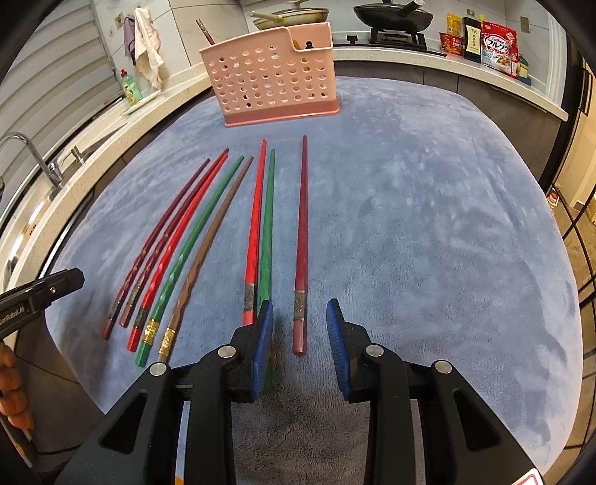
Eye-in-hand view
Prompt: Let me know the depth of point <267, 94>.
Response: Its depth is about 269 millimeters.

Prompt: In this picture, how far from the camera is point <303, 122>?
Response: Somewhere near 285 millimeters.

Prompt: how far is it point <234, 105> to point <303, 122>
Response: Around 111 millimeters.

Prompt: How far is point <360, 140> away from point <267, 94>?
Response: roughly 151 millimeters

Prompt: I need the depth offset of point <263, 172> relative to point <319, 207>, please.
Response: Just about 40 millimeters.

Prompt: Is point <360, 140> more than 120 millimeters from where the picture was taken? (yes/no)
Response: Yes

